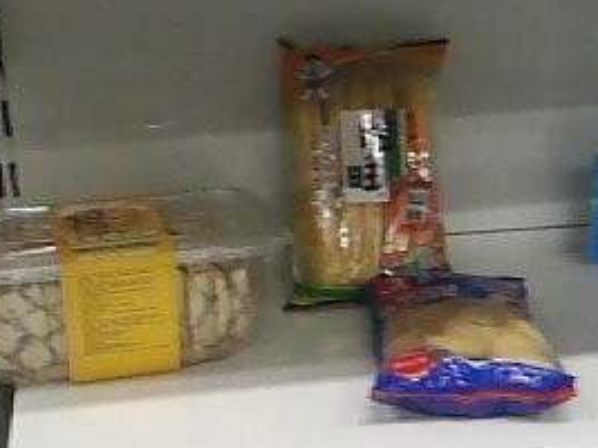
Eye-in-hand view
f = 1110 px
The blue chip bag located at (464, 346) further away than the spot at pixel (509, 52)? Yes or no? no
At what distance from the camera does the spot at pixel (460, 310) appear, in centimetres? 72.2 centimetres
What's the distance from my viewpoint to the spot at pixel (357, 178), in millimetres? 839 millimetres
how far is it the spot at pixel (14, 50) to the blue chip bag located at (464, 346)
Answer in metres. 0.418 metres
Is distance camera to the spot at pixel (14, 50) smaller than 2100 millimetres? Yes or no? yes
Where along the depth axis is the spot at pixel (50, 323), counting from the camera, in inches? 27.4 inches
